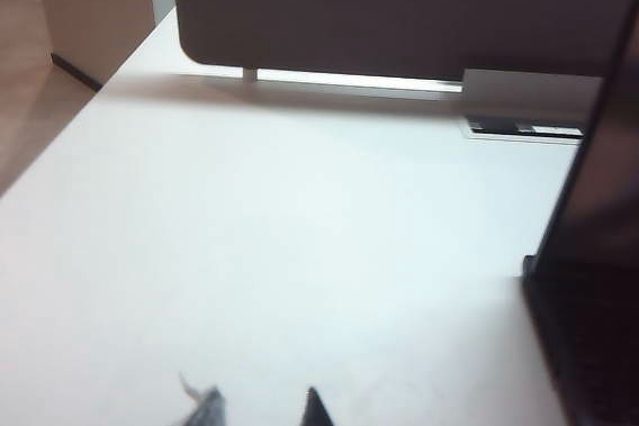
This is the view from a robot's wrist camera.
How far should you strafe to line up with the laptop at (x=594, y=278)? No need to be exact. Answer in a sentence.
Relative to the jaws, the side-to-side position of the laptop at (x=594, y=278) is 23 centimeters to the right.
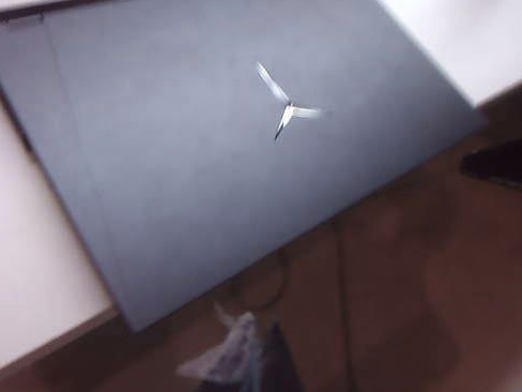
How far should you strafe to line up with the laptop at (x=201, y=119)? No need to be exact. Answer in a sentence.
Relative to the jaws, the side-to-side position of the laptop at (x=201, y=119) is 8 centimeters to the left.
